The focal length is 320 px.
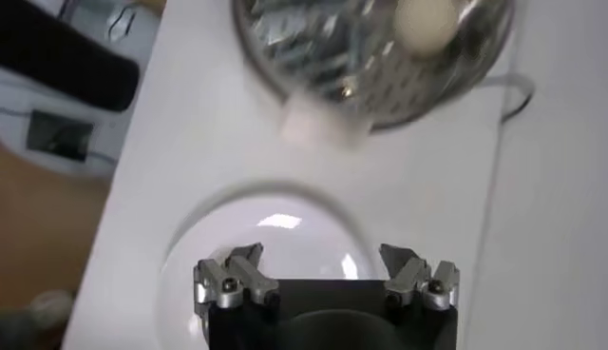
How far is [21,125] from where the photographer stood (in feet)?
2.96

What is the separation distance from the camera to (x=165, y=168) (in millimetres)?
467

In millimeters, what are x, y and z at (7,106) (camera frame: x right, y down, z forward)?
(-862, -205, 899)

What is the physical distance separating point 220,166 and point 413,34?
1.036ft

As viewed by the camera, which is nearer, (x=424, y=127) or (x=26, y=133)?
(x=424, y=127)

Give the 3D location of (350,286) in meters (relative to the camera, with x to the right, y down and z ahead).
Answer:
(0.022, 0.056, 0.163)

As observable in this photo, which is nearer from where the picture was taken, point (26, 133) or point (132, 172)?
point (132, 172)

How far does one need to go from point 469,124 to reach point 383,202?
8.43 inches

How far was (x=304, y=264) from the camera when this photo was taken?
1.579ft

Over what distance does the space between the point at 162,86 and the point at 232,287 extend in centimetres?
42.3

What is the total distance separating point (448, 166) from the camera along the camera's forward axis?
543mm

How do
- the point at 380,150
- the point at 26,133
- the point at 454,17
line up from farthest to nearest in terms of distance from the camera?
the point at 26,133 → the point at 380,150 → the point at 454,17

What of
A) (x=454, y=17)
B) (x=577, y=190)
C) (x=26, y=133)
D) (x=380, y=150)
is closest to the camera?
(x=454, y=17)

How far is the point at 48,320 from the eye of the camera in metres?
1.09

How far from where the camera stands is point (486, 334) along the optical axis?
48.9 cm

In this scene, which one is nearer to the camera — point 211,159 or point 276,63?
point 276,63

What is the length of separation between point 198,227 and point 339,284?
0.33 meters

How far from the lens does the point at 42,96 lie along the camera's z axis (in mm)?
906

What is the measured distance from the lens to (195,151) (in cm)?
47.5

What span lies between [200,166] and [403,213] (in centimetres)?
33.2

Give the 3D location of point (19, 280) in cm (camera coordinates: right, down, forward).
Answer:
(-99.9, 35.1, 108.5)

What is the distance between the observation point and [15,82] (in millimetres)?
899

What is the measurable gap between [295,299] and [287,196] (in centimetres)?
33.9
